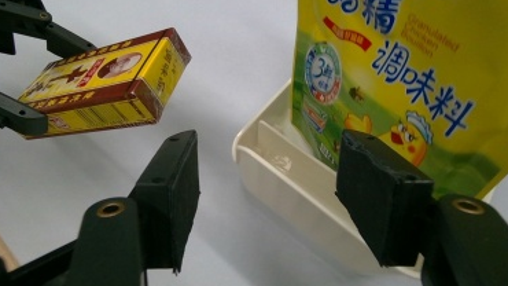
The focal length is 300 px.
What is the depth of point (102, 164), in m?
0.272
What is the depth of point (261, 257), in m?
0.228
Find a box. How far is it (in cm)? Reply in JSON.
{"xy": [102, 90], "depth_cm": 16.4}
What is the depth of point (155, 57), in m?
0.168
